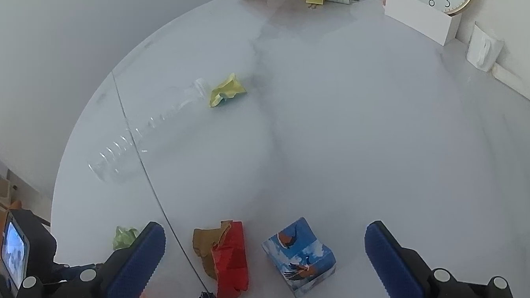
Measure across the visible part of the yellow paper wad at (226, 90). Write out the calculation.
Actual size ~ 5.9 cm
Edge pixels: (209, 104), (239, 82)
Size in pixels = sqrt((239 - 209)**2 + (104 - 82)**2) = 37 px
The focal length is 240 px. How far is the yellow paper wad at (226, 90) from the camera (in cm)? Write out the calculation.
Depth = focal length * actual size / size in pixels = 240 * 5.9 / 37 = 38.3 cm
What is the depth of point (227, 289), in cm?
19.4
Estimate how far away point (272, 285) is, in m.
0.22
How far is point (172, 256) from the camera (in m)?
0.25
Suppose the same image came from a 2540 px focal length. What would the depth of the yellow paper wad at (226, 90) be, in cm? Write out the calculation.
Depth = focal length * actual size / size in pixels = 2540 * 5.9 / 37 = 405.0 cm
